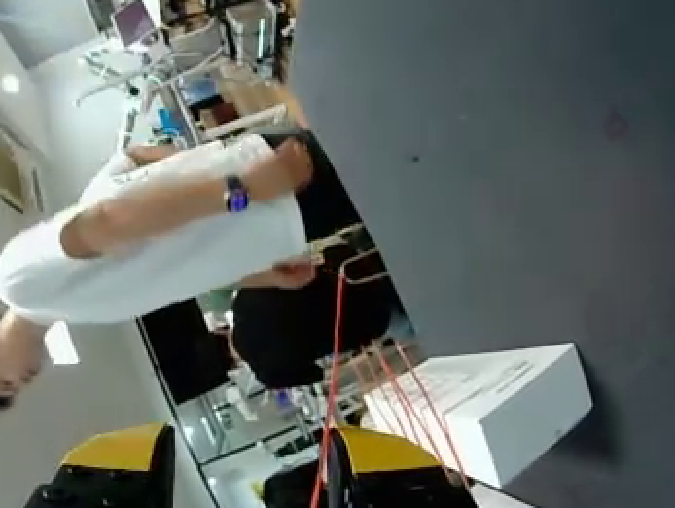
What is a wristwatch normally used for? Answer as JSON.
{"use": "telling the time"}
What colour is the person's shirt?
The person's shirt is white.
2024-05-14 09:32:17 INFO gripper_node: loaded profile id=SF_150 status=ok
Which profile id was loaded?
The loaded profile id was SF_150.
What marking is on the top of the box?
Lines of dark print
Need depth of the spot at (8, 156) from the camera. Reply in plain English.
It's roughly 3.10 metres from the lens.
